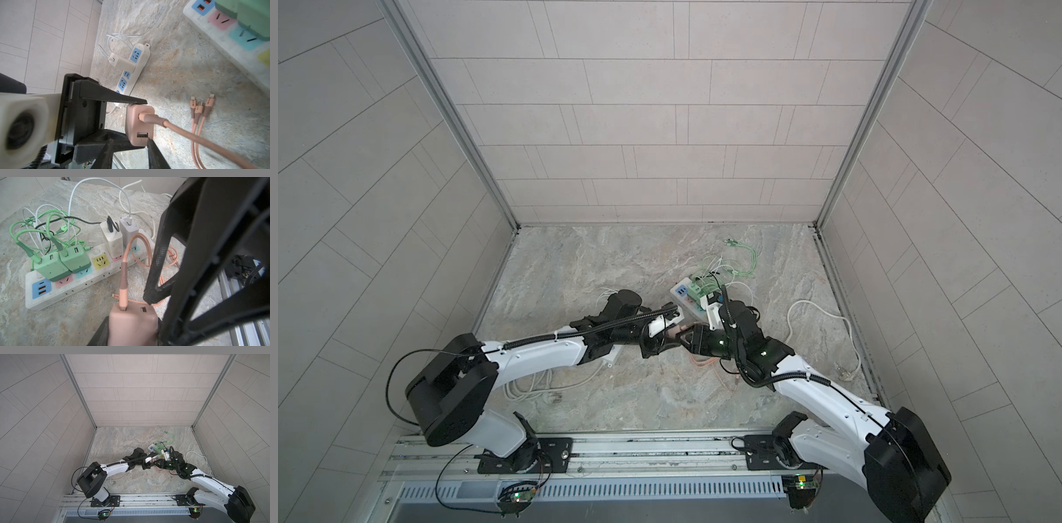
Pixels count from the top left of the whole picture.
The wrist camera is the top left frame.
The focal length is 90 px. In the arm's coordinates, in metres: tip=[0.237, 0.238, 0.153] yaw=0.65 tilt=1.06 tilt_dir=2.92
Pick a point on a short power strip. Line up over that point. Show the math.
Short power strip: pixel (128, 87)
Spot straight below the gripper: (183, 131)
Error right in the image ≈ -0.132 m
Error up in the image ≈ 0.107 m
Image right, in the arm's axes = (cos(yaw), sin(yaw)) = (cos(0.65), sin(0.65)) = (0.796, 0.605)
Image up, in the arm's axes = (-sin(yaw), cos(yaw)) = (-0.605, 0.796)
Move = error right × image right + error up × image up = -0.132 × (0.796, 0.605) + 0.107 × (-0.605, 0.796) = (-0.170, 0.005) m
Goal = tip + move = (0.237, 0.238) + (-0.170, 0.005) = (0.067, 0.243) m
Distance to move = √((-0.170)² + 0.005²) = 0.170 m
Lined up already (within 0.02 m)? 0.170 ≥ 0.02, so no
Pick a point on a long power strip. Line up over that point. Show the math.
Long power strip: pixel (219, 36)
Spot straight below the gripper: (183, 131)
Error right in the image ≈ 0.079 m
Error up in the image ≈ 0.131 m
Image right, in the arm's axes = (cos(yaw), sin(yaw)) = (cos(0.65), sin(0.65)) = (0.796, 0.605)
Image up, in the arm's axes = (-sin(yaw), cos(yaw)) = (-0.605, 0.796)
Move = error right × image right + error up × image up = 0.079 × (0.796, 0.605) + 0.131 × (-0.605, 0.796) = (-0.016, 0.152) m
Goal = tip + move = (0.237, 0.238) + (-0.016, 0.152) = (0.221, 0.390) m
Distance to move = √((-0.016)² + 0.152²) = 0.153 m
Lined up already (within 0.02 m)? 0.153 ≥ 0.02, so no
